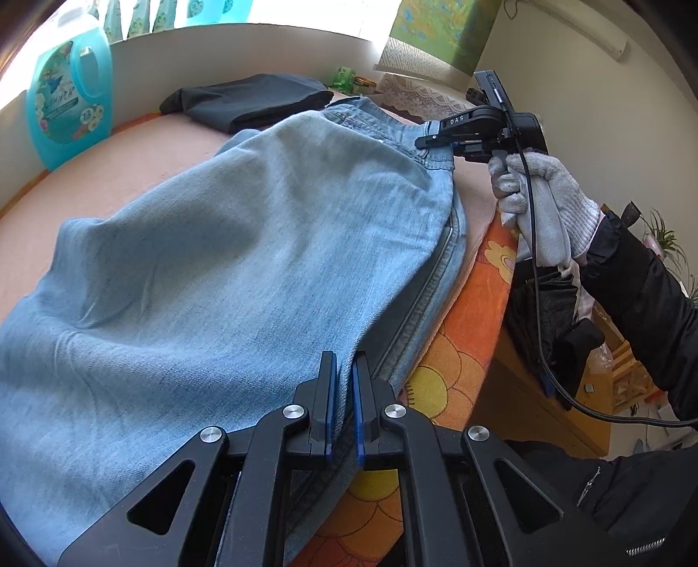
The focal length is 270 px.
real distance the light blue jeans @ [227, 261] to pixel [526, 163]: 11.1 inches
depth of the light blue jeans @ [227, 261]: 5.8 inches
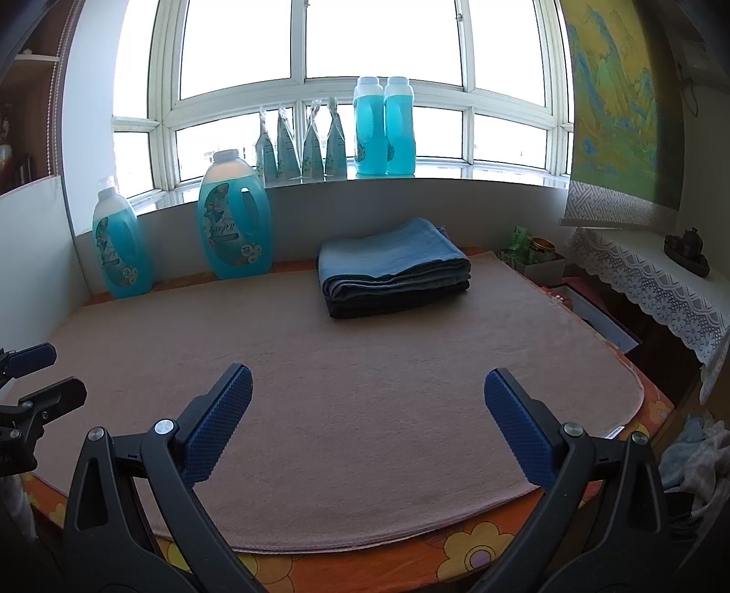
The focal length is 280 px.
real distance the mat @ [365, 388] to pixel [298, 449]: 4.2 inches
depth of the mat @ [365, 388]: 12.0 inches
